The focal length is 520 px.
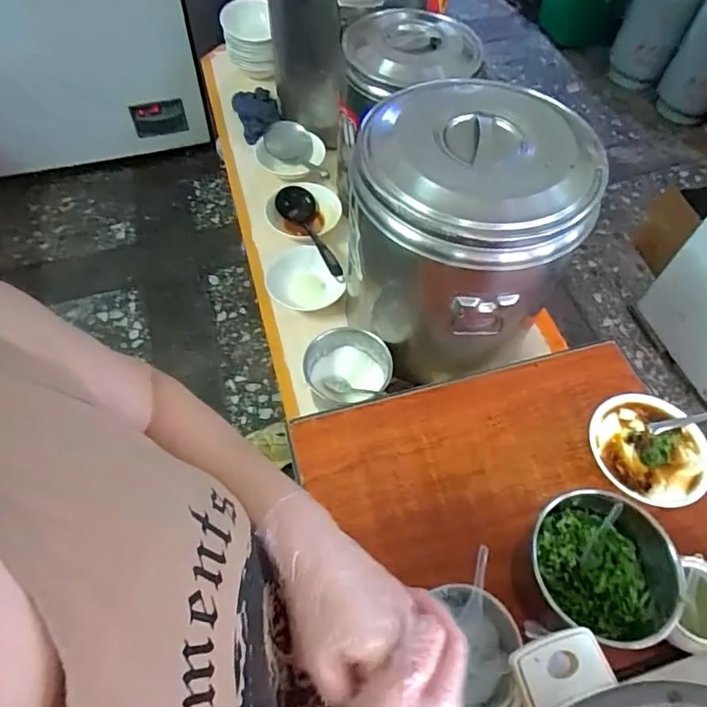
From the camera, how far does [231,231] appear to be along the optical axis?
6.720 ft

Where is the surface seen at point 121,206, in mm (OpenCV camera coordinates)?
(-933, -592, 2094)

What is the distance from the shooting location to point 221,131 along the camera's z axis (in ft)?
4.793

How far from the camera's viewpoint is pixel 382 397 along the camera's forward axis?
0.864 metres

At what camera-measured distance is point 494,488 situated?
797 mm

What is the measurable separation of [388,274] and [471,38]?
1.502 ft

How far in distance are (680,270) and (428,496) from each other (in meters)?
1.339

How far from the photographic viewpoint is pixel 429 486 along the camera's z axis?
798mm

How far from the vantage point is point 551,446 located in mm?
829

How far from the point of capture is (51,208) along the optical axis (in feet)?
6.719

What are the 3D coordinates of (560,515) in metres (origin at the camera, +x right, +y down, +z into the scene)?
(0.273, 0.214, 0.686)

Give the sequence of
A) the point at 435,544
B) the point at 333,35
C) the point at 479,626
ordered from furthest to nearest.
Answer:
the point at 333,35
the point at 435,544
the point at 479,626

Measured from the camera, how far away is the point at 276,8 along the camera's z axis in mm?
1230

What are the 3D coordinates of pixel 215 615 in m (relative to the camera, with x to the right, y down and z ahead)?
(-0.077, 0.146, 0.290)

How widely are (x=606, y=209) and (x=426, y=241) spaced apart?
1.786 meters

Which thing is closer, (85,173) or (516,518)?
(516,518)

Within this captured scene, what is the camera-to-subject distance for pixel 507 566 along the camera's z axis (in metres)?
0.718

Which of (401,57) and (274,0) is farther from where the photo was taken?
(274,0)

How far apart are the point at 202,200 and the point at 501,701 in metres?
1.971

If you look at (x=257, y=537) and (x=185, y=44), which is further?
(x=185, y=44)

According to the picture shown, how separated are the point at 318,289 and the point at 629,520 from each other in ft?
2.347

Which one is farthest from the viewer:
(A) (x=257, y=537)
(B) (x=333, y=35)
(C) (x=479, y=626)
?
(B) (x=333, y=35)

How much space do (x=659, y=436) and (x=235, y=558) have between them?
0.704m
